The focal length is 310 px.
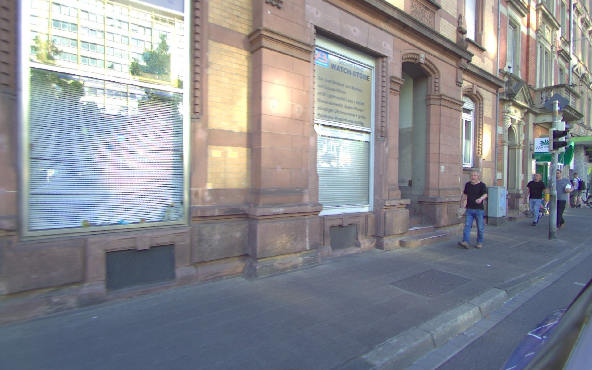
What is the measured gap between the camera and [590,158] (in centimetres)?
1964

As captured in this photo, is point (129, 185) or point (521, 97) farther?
point (521, 97)

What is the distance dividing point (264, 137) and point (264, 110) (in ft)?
1.28

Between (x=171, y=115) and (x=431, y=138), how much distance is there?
6312 mm

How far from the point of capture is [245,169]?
4.72m

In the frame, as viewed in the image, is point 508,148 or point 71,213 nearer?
point 71,213

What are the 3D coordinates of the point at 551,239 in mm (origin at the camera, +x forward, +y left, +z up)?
(8088, -6849, -1479)

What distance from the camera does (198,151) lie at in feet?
14.0

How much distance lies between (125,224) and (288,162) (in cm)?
240

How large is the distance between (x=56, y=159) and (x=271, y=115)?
2753 millimetres

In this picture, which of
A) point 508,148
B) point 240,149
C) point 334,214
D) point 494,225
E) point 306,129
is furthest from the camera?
point 508,148

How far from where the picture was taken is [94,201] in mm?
3814

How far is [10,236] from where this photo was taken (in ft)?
10.1

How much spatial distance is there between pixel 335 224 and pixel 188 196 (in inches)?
112

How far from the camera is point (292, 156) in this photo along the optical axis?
4851 millimetres

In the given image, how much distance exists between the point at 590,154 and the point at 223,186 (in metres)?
25.4

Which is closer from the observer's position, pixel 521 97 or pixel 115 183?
pixel 115 183

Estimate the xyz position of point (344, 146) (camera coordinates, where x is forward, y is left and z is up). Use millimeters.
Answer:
(6050, -1043, 664)

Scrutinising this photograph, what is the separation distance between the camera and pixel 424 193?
802 cm

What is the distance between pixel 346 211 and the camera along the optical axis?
19.7 feet

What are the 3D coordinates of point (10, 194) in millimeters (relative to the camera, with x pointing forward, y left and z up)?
(3084, 2843, -123)

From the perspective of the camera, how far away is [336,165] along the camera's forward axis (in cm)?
593

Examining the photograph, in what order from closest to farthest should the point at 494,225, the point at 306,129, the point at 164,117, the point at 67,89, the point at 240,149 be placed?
the point at 67,89
the point at 164,117
the point at 240,149
the point at 306,129
the point at 494,225
